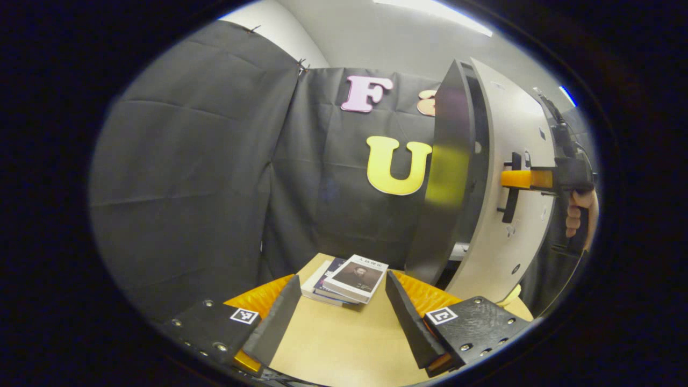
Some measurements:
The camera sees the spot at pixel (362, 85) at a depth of 68.3 cm.
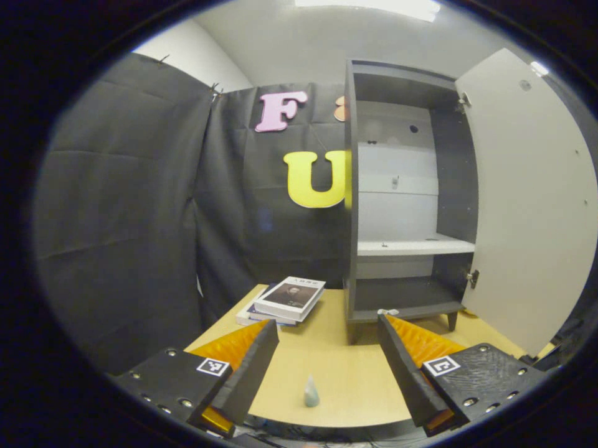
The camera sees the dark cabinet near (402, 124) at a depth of 67.3 cm.
